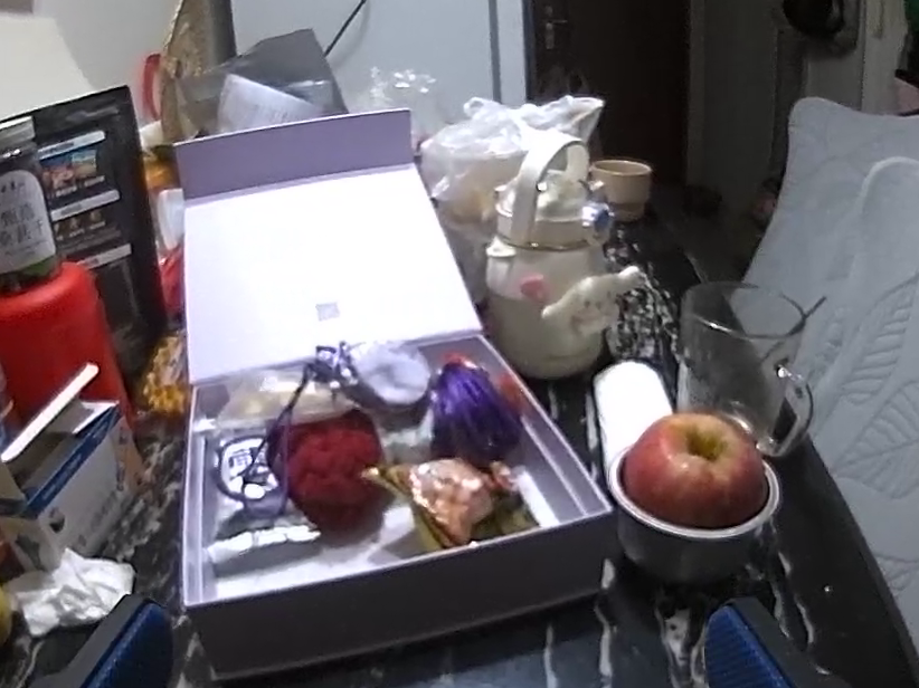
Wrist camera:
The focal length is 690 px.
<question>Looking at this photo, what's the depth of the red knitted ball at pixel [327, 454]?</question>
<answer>40.8 cm</answer>
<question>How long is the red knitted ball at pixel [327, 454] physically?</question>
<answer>7.1 cm</answer>
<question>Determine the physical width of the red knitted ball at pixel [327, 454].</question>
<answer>4.9 cm</answer>
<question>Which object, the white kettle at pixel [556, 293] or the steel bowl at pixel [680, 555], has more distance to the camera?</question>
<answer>The white kettle</answer>
